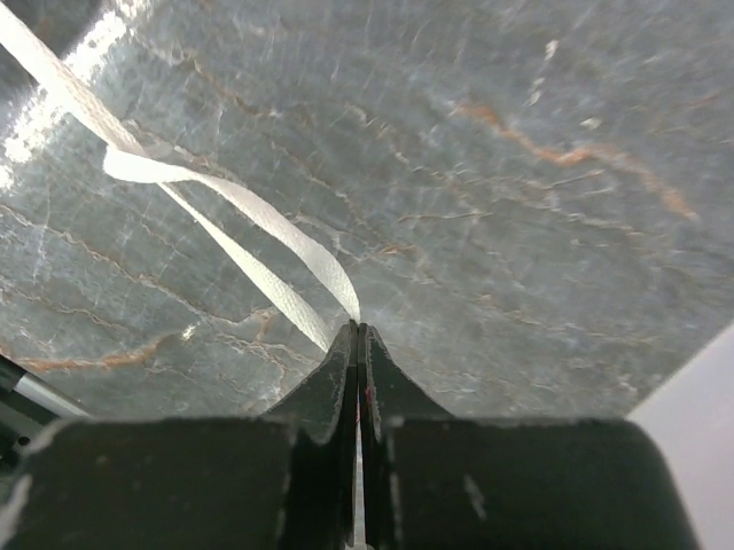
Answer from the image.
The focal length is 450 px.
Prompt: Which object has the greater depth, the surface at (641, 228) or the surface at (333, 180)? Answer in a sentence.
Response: The surface at (641, 228) lies farther out.

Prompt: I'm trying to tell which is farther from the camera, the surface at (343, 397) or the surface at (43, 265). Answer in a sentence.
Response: The surface at (43, 265) is further.

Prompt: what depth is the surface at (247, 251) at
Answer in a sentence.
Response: I'd say 244 mm.

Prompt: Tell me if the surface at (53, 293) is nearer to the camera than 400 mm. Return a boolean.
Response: True

